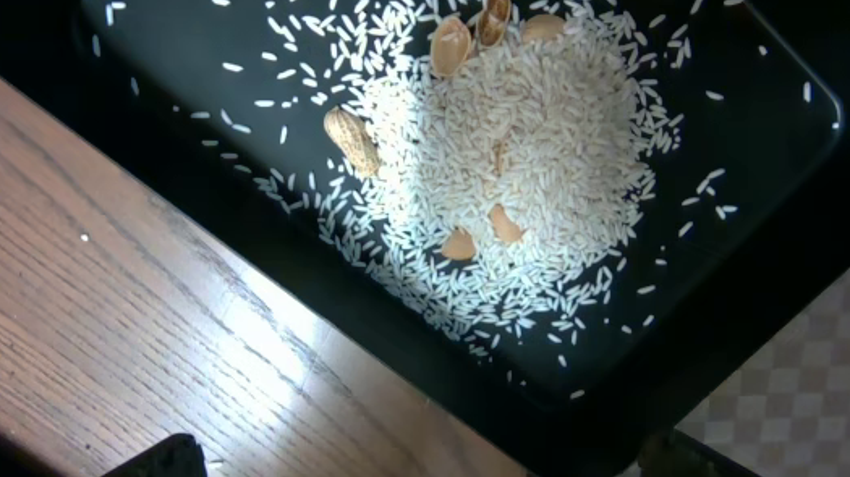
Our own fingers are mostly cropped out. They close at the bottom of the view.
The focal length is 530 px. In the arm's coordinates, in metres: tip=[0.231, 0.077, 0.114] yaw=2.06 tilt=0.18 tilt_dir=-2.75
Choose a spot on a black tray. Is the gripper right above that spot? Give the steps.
Black tray: at (834, 183)
Where the gripper would land: (413, 275)
Error right in the picture ≈ 0.156 m
Error up in the picture ≈ 0.040 m
Picture right, in the arm's axes = (cos(yaw), sin(yaw)) = (cos(2.06), sin(2.06)) = (-0.470, 0.883)
Picture up, in the arm's axes = (-sin(yaw), cos(yaw)) = (-0.883, -0.470)
Move = error right × picture right + error up × picture up = 0.156 × (-0.470, 0.883) + 0.040 × (-0.883, -0.470) = (-0.109, 0.119) m
New position = tip + move = (0.231, 0.077) + (-0.109, 0.119) = (0.122, 0.196) m
Length of the move = √((-0.109)² + 0.119²) = 0.161 m
Lined up (within 0.02 m)? 0.161 ≥ 0.02, so no
